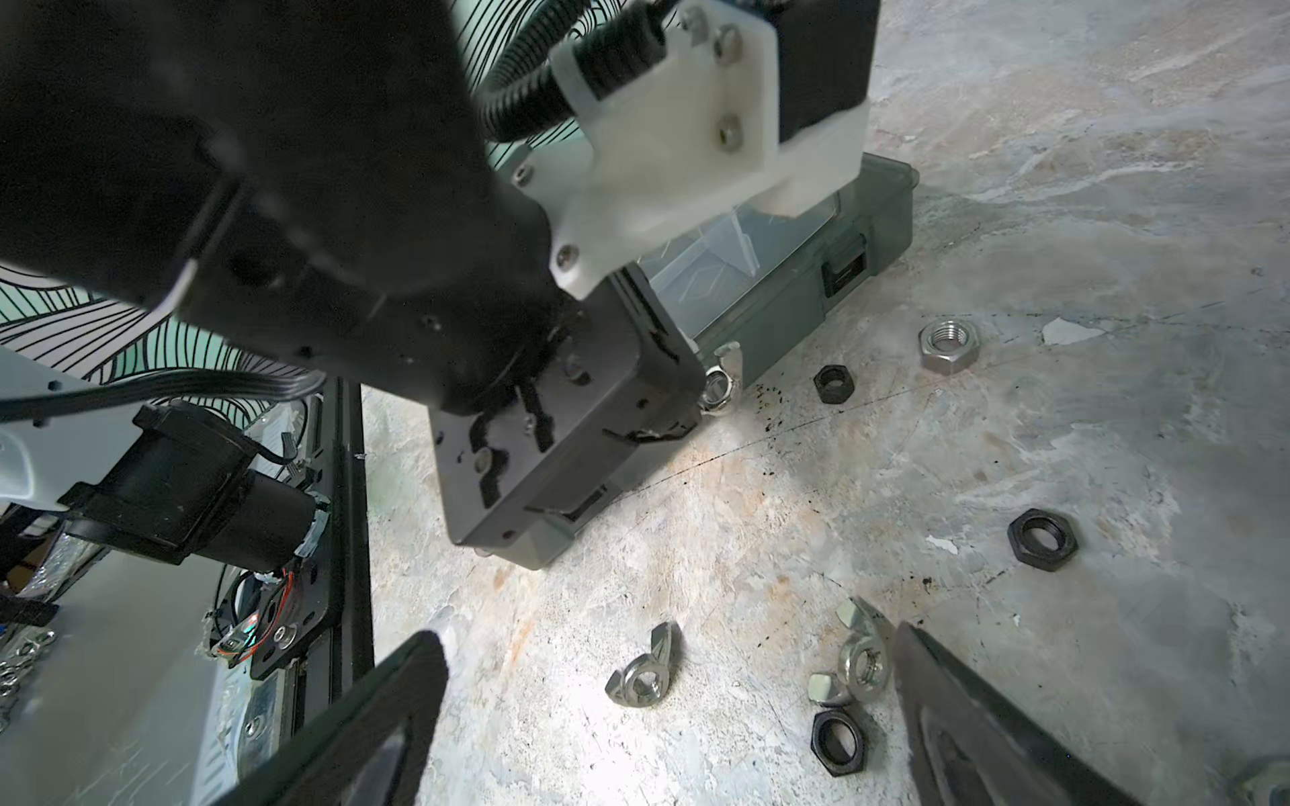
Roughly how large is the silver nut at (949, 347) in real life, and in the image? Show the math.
Physical size ≈ 2.7 cm
Edges: (946, 319), (953, 373)
Size in pixels = √((953 - 946)² + (373 - 319)²) = 54 px
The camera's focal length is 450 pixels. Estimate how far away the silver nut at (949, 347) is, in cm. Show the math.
Depth = focal length × physical size / size in pixels = 450 × 2.7 / 54 = 22.5 cm
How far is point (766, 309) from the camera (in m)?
0.239
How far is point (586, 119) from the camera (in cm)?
9.5
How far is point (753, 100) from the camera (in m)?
0.101
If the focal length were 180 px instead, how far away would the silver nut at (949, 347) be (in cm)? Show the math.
Depth = focal length × physical size / size in pixels = 180 × 2.7 / 54 = 9.0 cm
